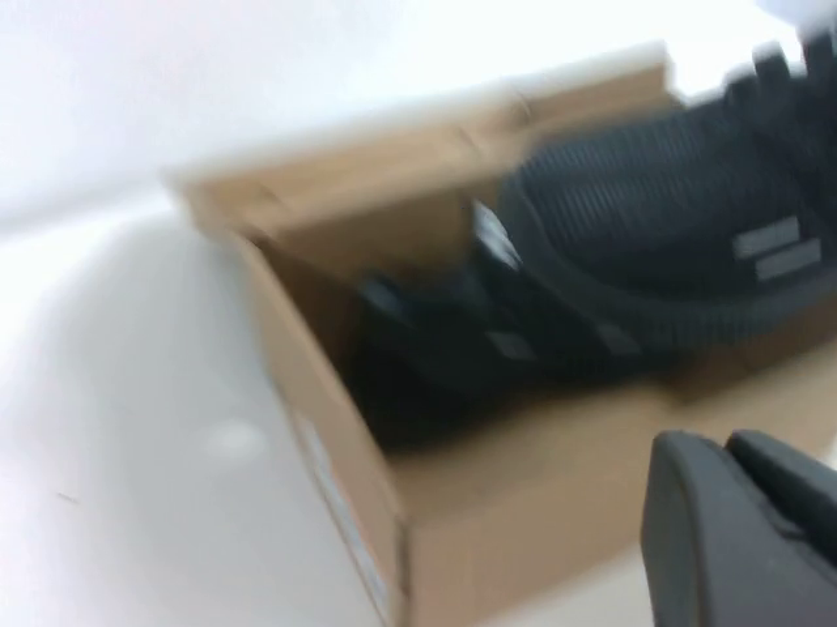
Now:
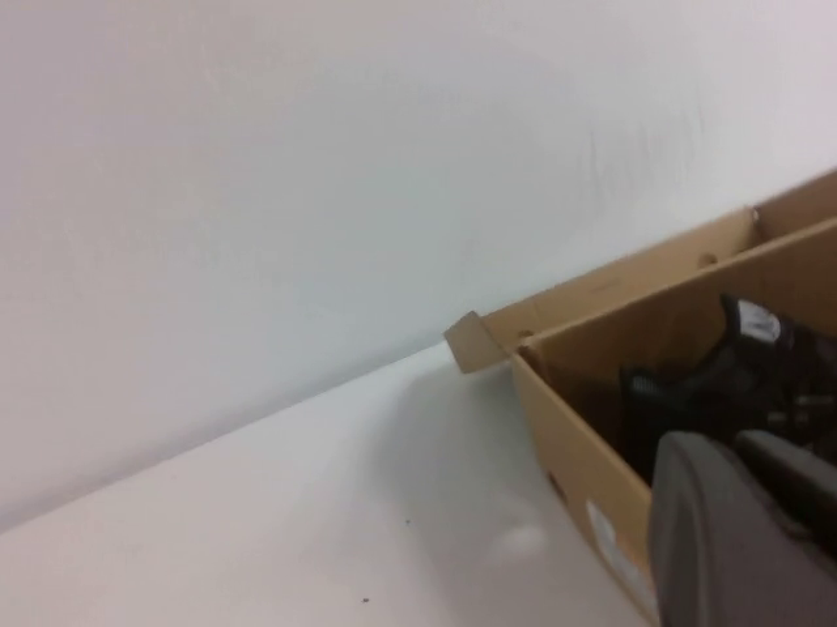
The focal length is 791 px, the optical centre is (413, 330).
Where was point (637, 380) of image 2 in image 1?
[378, 289]
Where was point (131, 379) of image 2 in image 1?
out of view
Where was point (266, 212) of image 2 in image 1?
out of view
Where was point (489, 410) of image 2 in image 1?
[215, 282]
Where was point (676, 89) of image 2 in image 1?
out of view
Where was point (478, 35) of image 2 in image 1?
out of view
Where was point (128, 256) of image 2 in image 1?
out of view
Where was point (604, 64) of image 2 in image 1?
out of view
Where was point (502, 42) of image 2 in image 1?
out of view
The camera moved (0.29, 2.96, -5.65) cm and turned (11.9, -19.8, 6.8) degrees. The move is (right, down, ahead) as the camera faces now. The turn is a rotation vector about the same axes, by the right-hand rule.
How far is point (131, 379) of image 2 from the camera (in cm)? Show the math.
In image 1: out of view, so can't triangulate
Depth by eye ≈ 71.1 cm
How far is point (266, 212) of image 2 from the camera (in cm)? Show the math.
In image 1: out of view, so can't triangulate
Depth by eye ≈ 67.0 cm
